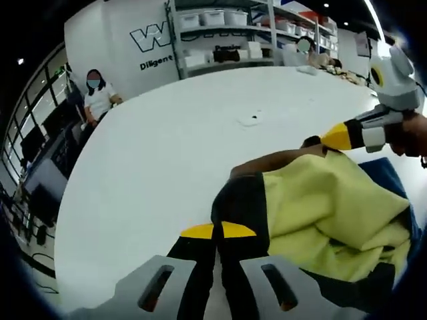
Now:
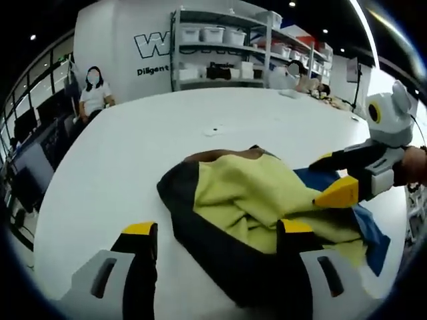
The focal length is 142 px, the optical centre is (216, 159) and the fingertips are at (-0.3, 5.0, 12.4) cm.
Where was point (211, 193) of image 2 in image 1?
[287, 216]
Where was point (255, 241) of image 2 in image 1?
[345, 272]
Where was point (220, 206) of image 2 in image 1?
[297, 233]
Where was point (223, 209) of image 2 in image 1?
[302, 238]
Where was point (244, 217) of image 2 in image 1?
[329, 244]
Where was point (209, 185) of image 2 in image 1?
[283, 204]
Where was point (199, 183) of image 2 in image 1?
[270, 205]
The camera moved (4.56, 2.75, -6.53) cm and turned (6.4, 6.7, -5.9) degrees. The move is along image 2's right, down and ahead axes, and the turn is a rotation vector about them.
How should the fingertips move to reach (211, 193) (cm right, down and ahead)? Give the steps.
In image 1: (287, 216)
Lens distortion: too large to triangulate
Depth by eye ≈ 17.1 cm
Right of the camera = (x − centre x) × depth / focal length = (211 − 216) × 17.1 / 142 = -0.6 cm
Down from the camera = (y − centre y) × depth / focal length = (193 − 159) × 17.1 / 142 = 4.1 cm
From the fingertips = (right, down, depth) − fingertips = (-0.6, 4.1, 17.1) − (-0.3, 5.0, 12.4) = (-0.3, -0.9, 4.7) cm
If I closed now, would that point be between the fingertips? no
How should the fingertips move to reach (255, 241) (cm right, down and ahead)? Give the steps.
In image 1: (345, 272)
Lens distortion: too large to triangulate
Depth by eye ≈ 13.2 cm
Right of the camera ≈ 4.2 cm
Down from the camera ≈ 8.8 cm
From the fingertips = (right, down, depth) − fingertips = (4.2, 8.8, 13.2) − (-0.3, 5.0, 12.4) = (4.5, 3.8, 0.8) cm
If I closed now, would that point be between the fingertips? no
